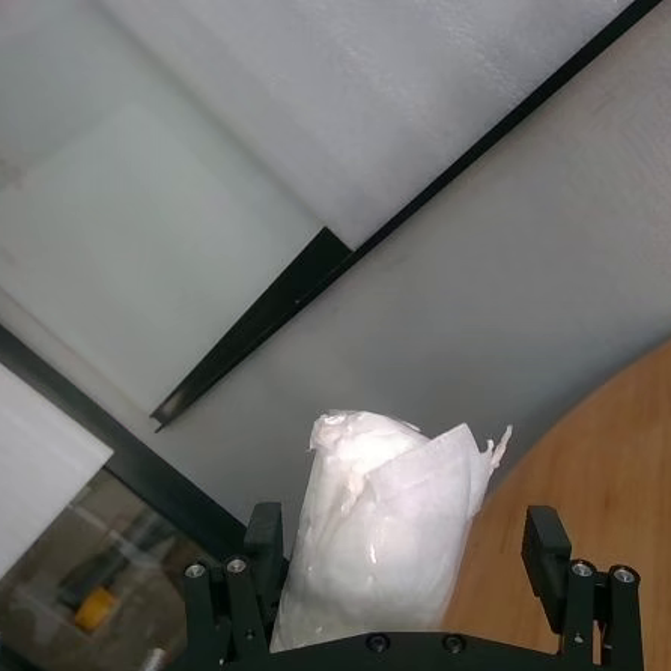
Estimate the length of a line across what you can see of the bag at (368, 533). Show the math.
Physical size ~ 4.2 cm
Edges: (300, 521), (463, 552)
Size in the image = sqrt((463 - 300)**2 + (552 - 521)**2) = 166 px
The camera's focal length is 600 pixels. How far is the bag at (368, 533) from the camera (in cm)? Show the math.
Depth = focal length * physical size / size in the image = 600 * 4.2 / 166 = 15.2 cm
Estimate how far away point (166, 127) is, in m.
0.778
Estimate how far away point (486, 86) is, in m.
0.462
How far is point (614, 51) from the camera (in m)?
0.417
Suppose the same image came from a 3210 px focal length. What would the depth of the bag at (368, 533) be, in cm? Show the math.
Depth = focal length * physical size / size in the image = 3210 * 4.2 / 166 = 81.2 cm
